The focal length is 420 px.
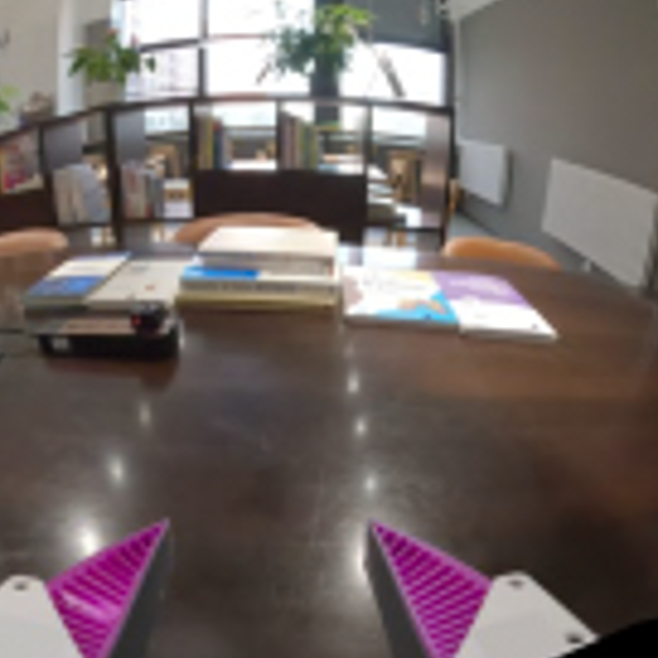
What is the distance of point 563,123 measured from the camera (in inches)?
123.89

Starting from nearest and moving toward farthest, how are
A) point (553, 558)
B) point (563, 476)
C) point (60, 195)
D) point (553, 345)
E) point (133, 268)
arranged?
point (553, 558) → point (563, 476) → point (553, 345) → point (133, 268) → point (60, 195)

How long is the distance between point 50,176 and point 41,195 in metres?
0.12

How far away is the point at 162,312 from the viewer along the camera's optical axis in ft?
1.81

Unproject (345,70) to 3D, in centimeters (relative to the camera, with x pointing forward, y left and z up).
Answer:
(169.2, -12.5, 119.6)

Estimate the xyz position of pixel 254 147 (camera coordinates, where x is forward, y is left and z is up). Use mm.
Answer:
(5393, 946, 2513)

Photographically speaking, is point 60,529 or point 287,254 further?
point 287,254

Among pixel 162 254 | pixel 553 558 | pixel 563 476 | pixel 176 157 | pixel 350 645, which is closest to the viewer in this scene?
pixel 350 645

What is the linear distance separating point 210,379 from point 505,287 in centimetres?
65.7

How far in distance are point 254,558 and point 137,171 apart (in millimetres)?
1948

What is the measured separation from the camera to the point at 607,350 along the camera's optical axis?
2.278 feet

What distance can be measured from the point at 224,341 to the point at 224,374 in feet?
0.29

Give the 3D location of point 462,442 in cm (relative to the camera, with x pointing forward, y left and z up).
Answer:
(44.7, -15.2, -12.3)

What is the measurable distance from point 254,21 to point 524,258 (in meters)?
6.04

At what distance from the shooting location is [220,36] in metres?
5.08

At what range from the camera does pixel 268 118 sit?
5.24 meters

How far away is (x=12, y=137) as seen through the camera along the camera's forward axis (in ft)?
5.38

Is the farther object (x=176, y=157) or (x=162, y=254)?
(x=176, y=157)

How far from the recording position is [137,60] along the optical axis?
170.3cm

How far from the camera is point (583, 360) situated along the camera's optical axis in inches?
25.38

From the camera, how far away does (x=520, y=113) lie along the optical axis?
3934mm

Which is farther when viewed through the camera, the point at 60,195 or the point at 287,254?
the point at 60,195

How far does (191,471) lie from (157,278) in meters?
0.50
